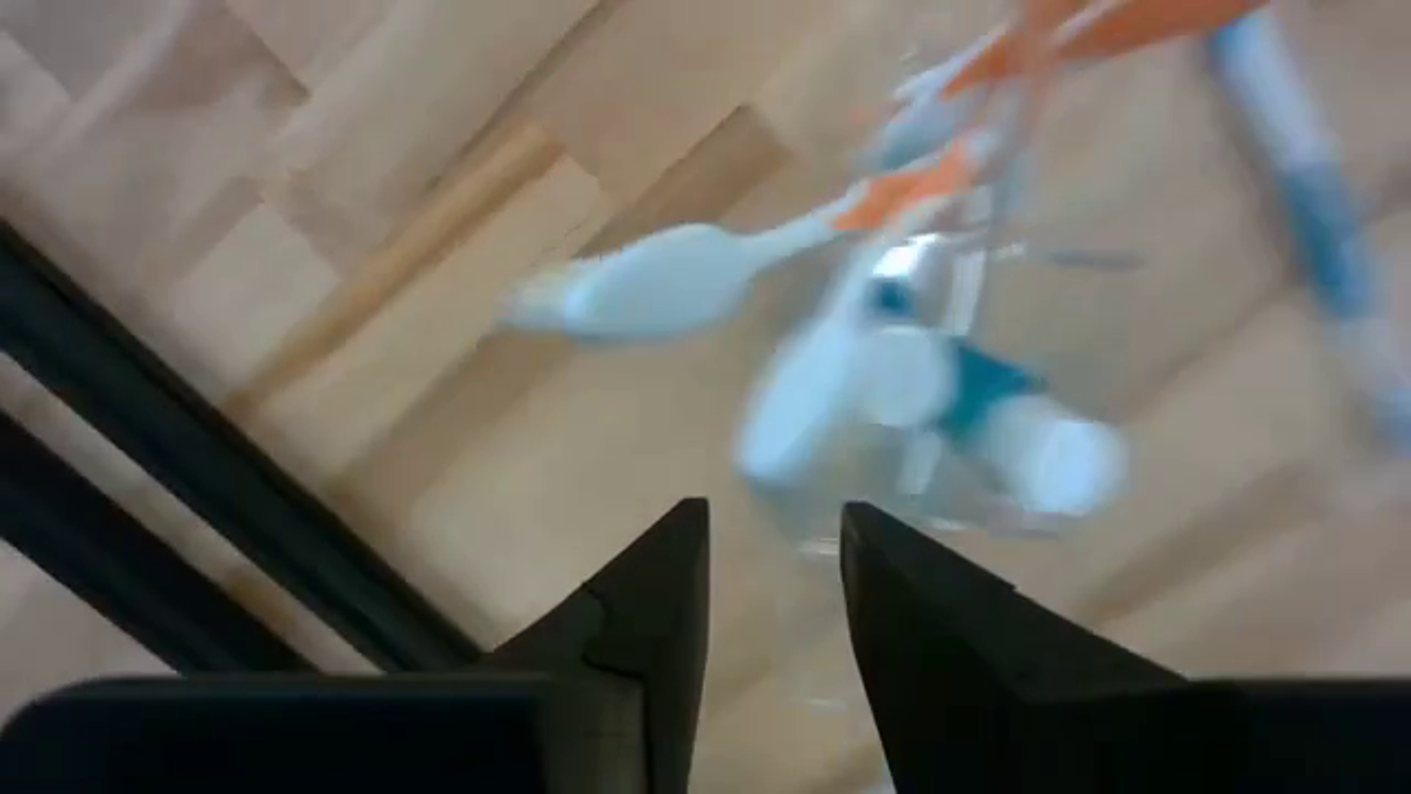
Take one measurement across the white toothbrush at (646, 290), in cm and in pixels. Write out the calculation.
Physical span: about 10.6 cm
Edges: (530, 330), (835, 228)
Apparent span = sqrt((835 - 530)^2 + (330 - 228)^2) = 322 px
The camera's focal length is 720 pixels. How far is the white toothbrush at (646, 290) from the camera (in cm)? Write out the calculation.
Distance from the camera = focal length * physical span / apparent span = 720 * 10.6 / 322 = 23.7 cm
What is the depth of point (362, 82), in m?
0.215
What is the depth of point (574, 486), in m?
0.255
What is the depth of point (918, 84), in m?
0.218
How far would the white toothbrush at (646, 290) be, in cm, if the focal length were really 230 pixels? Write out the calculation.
Distance from the camera = focal length * physical span / apparent span = 230 * 10.6 / 322 = 7.6 cm
